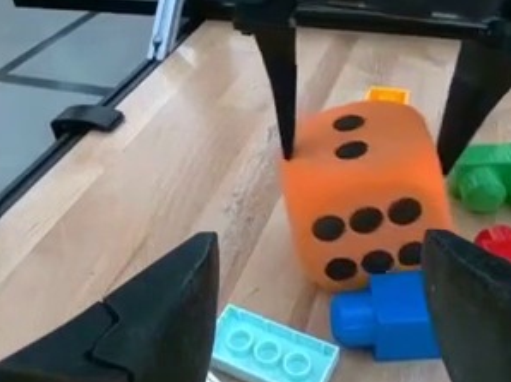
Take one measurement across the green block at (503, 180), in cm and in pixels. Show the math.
Physical size ≈ 3.8 cm
Edges: (502, 144), (504, 200)
Size in pixels = sqrt((504 - 502)^2 + (200 - 144)^2) = 56 px
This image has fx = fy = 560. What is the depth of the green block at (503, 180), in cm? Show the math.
Distance from the camera = focal length * physical size / size in pixels = 560 * 3.8 / 56 = 38.0 cm
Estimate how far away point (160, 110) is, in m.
0.497
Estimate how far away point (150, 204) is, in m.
0.391
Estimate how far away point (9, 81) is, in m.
2.359
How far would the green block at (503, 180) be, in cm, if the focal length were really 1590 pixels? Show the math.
Distance from the camera = focal length * physical size / size in pixels = 1590 * 3.8 / 56 = 107.9 cm
